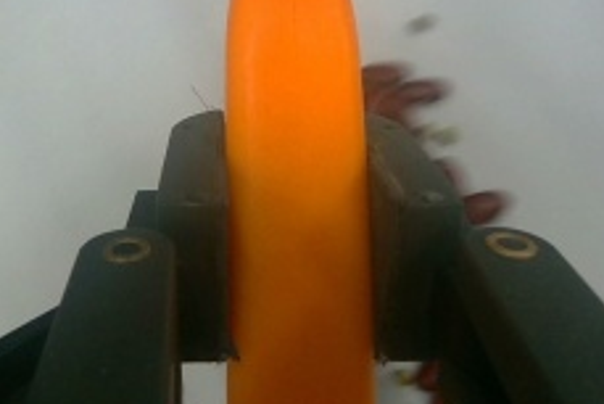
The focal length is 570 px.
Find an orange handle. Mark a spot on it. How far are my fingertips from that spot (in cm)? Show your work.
Where the fingertips would meet: at (286, 210), depth ≈ 11.2 cm
Orange handle: at (302, 373), depth ≈ 8.2 cm
Ahead = object depth - fingertip depth = 8.2 - 11.2 = -3.0 cm
Right of the fingertips ≈ 0.0 cm
Down from the fingertips ≈ 2.1 cm
Total distance = √(ahead² + right² + down²) = √((-3.0)² + 0.0² + 2.1²) = 3.7 cm
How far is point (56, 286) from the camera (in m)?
0.199
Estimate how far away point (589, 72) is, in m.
0.173
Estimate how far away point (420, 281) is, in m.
0.079
